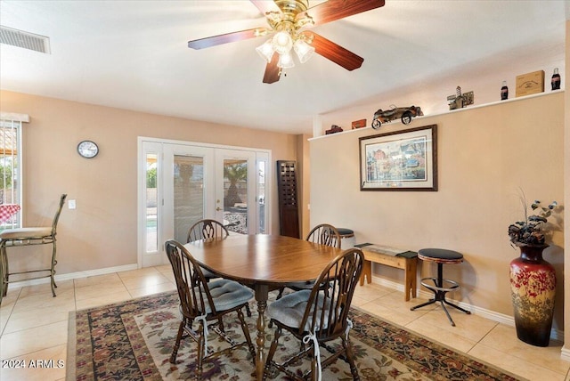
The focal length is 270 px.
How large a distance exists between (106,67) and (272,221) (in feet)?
13.1

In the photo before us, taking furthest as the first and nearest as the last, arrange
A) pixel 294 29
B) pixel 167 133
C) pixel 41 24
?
pixel 167 133 → pixel 41 24 → pixel 294 29

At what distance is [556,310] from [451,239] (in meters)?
0.97

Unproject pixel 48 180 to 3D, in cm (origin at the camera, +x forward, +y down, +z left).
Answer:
(368, -14, 319)

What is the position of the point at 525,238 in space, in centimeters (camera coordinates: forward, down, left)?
(226, 39, -199)

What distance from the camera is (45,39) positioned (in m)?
2.26

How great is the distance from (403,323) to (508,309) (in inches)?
40.1

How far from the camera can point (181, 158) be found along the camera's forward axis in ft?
15.7

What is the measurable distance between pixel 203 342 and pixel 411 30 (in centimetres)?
280

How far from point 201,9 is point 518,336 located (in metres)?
3.62

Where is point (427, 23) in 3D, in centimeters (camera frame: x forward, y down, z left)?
(208, -127, -108)

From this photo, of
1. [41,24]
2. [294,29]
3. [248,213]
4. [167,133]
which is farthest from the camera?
[248,213]

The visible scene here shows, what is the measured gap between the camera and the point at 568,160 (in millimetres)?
2021

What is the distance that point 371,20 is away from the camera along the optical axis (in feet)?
6.70

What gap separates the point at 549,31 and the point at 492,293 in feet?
7.75

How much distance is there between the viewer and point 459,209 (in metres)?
2.96

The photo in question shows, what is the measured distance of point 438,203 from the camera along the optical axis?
123 inches

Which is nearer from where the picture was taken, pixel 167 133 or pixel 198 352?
pixel 198 352

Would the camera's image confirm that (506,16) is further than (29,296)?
No

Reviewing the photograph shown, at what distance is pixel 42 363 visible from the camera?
200 cm

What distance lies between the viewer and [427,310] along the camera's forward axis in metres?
2.90

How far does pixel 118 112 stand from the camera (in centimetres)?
422

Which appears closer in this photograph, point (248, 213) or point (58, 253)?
point (58, 253)
